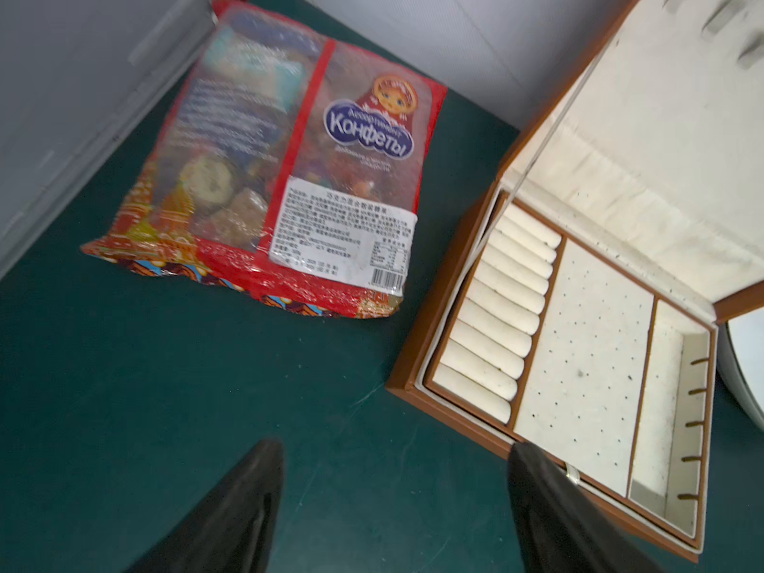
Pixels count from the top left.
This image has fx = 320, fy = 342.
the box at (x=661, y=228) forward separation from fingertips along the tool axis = 18 cm
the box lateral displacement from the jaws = 21 cm to the right
